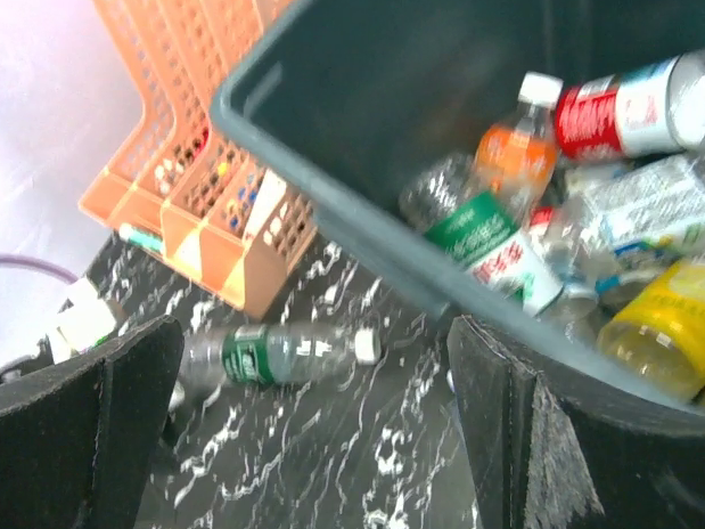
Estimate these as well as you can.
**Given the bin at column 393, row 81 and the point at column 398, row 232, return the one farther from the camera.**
The bin at column 393, row 81

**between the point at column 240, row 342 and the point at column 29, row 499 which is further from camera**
The point at column 240, row 342

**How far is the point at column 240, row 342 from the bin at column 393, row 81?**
32.5 cm

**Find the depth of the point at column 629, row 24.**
38.0 cm

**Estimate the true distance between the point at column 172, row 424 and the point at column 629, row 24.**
60.8 cm

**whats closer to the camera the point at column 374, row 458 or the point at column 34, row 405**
The point at column 34, row 405

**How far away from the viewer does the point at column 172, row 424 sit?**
58.8 cm

